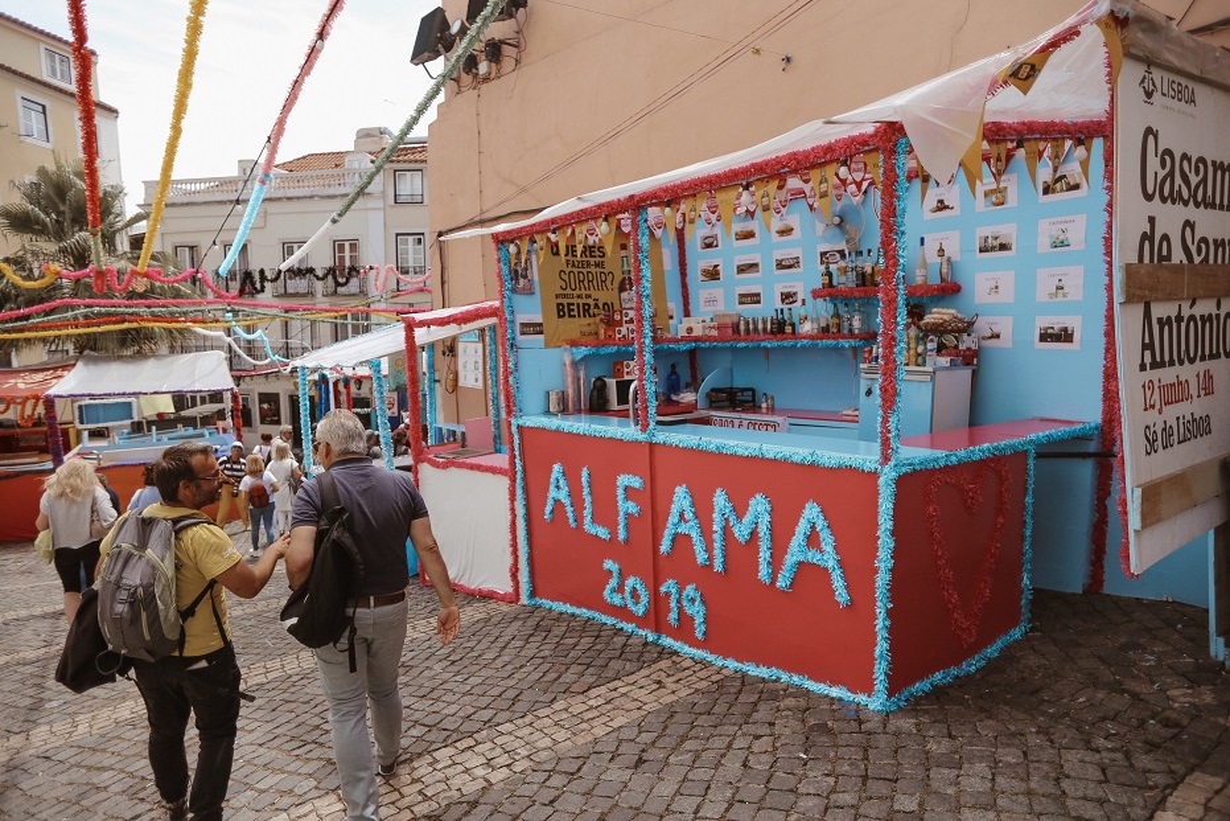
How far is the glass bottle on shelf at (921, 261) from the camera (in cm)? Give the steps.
Edges: (923, 237), (920, 285)
Physical span ≈ 39.0 cm
Span in pixels = √((923 − 920)² + (285 − 237)²) = 48 px
Focal length ≈ 790 px
Depth = focal length × physical span ÷ span in pixels = 790 × 39.0 ÷ 48 = 641.9 cm
